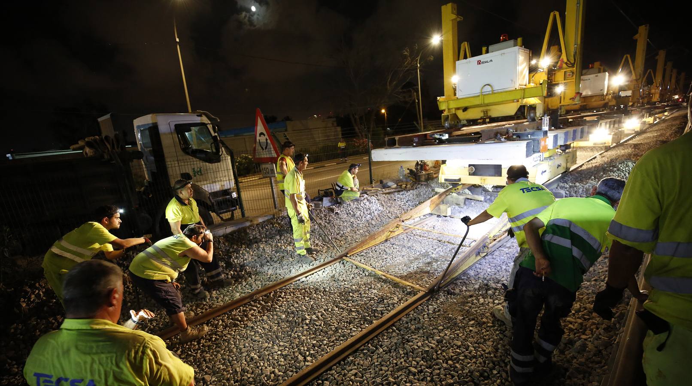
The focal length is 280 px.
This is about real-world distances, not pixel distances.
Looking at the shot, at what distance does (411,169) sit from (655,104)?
2624cm

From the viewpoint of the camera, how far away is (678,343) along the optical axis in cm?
129

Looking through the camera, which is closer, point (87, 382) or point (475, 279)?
point (87, 382)

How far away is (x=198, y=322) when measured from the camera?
359 cm

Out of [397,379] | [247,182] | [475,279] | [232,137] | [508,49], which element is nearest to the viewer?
[397,379]

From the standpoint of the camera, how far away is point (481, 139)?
5039mm

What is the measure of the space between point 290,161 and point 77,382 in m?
4.57

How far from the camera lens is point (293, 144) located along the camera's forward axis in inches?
221

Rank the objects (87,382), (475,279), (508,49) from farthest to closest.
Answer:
1. (508,49)
2. (475,279)
3. (87,382)

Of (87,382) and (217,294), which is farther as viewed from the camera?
(217,294)

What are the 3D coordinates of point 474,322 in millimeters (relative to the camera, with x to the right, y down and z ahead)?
(1438, 1447, 3166)

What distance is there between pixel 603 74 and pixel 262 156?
16.6 metres

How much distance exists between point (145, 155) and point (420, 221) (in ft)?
21.1

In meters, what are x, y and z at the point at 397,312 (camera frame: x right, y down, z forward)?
(0.62, 1.43, 3.39)

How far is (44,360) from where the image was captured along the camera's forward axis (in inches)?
51.1

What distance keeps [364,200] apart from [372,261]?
294 centimetres

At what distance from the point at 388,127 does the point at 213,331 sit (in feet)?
107

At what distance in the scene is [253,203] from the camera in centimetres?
939

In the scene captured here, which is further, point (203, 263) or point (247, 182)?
point (247, 182)

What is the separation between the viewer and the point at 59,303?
384cm

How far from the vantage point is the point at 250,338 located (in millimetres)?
3328

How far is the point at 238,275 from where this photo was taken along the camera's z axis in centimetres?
479

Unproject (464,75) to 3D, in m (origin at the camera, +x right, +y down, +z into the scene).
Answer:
(3.31, -3.27, 7.91)
